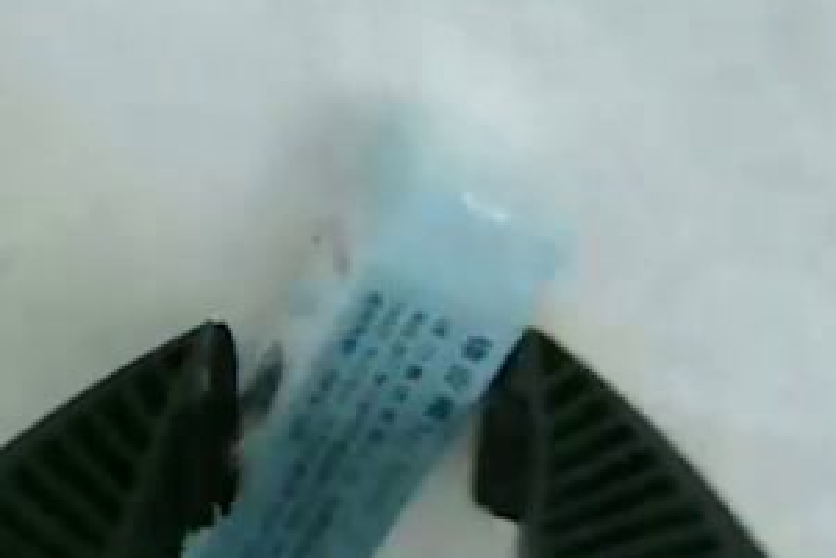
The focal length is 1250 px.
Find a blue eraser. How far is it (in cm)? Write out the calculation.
Location: (409, 312)
Edge pixels: (242, 371), (415, 486)
Apparent size = √((415 - 242)² + (486 - 371)²) = 208 px
Real size ≈ 2.2 cm
Depth = focal length × real size / apparent size = 1250 × 2.2 / 208 = 13.2 cm
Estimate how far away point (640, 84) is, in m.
0.13
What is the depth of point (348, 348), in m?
0.12
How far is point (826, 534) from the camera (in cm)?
14.2
